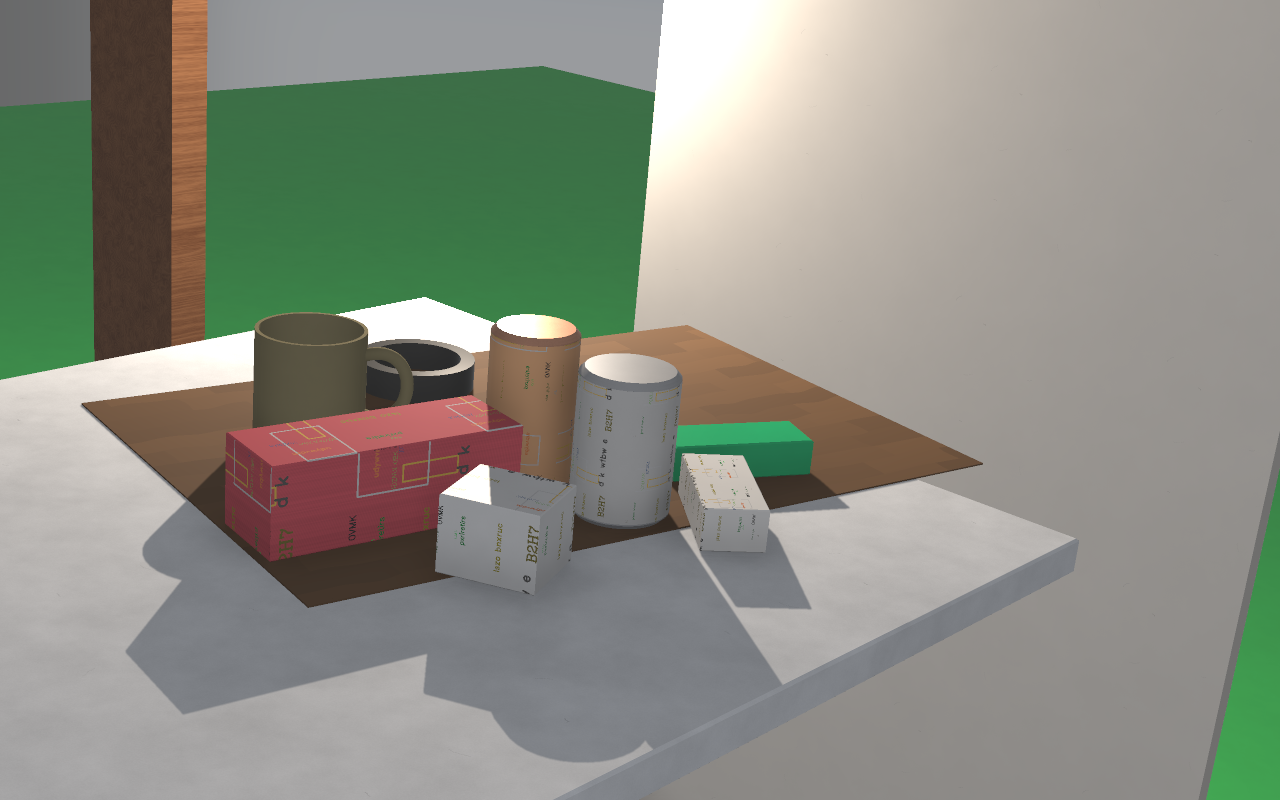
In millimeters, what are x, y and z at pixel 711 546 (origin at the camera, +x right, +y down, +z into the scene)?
(50, 102, 1240)

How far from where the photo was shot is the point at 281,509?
1.155 meters

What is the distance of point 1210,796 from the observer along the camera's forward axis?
2330 mm

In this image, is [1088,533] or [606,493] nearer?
[606,493]

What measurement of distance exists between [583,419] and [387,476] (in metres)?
0.146

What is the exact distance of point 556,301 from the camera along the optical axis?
166.94 inches

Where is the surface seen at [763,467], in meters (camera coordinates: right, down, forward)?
(0.096, 0.052, 1.382)

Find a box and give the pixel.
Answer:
(723, 503)

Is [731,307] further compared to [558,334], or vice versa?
[731,307]

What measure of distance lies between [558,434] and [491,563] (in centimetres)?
16.7

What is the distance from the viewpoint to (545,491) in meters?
1.171

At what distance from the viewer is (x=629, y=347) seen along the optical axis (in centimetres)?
167.2

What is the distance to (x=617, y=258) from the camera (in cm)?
467.1

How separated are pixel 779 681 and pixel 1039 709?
78.8cm

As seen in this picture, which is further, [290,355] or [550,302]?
[550,302]

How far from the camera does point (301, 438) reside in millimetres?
1192

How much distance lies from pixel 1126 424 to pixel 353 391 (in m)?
0.739

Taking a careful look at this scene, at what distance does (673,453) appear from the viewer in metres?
1.270
